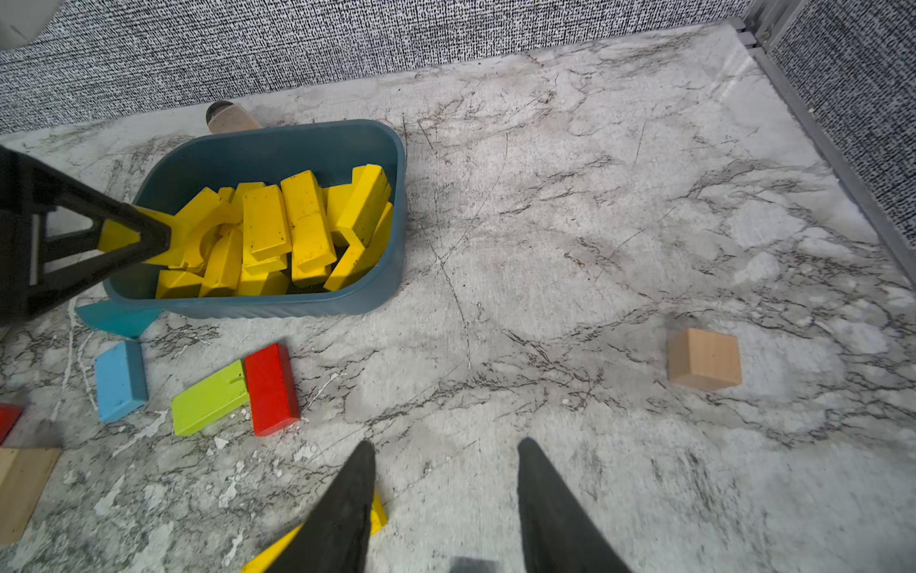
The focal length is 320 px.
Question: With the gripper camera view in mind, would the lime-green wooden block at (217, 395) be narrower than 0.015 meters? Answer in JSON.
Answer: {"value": false}

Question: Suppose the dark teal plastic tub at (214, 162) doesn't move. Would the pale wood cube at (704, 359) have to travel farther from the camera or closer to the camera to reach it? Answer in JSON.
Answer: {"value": "farther"}

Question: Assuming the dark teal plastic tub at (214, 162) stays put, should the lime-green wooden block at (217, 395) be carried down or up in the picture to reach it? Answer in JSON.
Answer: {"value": "up"}

